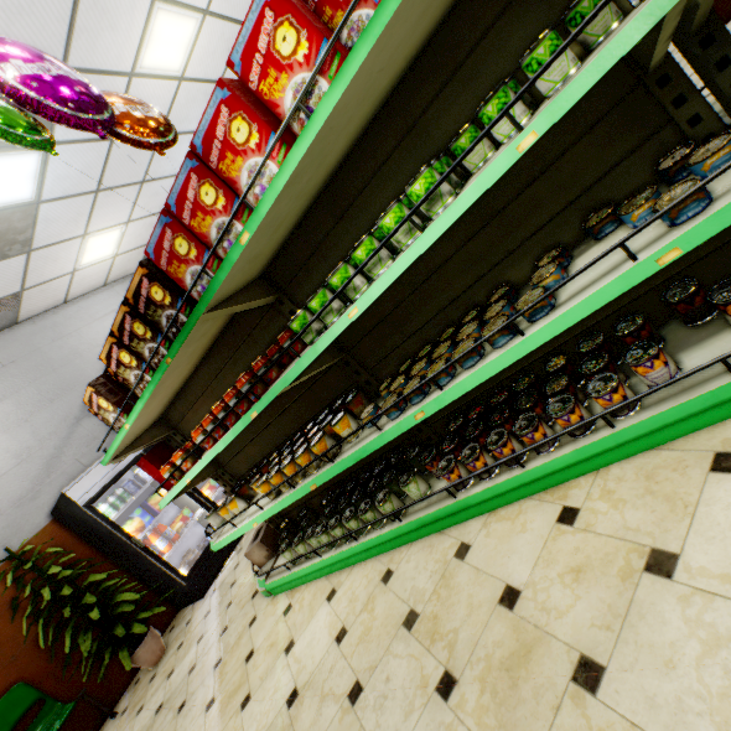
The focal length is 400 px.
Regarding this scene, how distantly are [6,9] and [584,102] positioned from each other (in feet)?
15.0

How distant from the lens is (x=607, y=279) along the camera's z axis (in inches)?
57.4

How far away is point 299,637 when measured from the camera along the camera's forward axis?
2.83m

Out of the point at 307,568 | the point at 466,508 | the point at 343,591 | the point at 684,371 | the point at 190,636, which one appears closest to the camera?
the point at 684,371

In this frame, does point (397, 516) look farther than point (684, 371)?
Yes

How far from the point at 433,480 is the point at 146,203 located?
7105 millimetres

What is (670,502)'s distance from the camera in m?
1.50

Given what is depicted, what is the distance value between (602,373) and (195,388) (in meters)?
3.00

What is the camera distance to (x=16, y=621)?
15.8 feet

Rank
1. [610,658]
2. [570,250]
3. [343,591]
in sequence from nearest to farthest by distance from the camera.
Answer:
[610,658], [570,250], [343,591]

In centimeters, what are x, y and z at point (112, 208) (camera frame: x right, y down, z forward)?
(-406, -251, 627)

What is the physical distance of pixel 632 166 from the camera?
1.71 meters

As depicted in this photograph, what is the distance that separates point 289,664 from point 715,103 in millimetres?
3989

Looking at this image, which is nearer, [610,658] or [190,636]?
[610,658]

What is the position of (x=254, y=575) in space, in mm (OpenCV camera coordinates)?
(-1247, 2353, 4476)

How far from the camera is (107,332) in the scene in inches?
294

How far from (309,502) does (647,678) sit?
2928mm

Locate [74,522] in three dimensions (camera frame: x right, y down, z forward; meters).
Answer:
(-3.97, 2.13, 5.41)

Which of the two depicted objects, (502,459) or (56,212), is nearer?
(502,459)

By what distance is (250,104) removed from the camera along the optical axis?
5.13 ft

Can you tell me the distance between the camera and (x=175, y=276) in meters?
2.11

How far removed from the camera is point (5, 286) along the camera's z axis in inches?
223

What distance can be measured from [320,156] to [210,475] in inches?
124
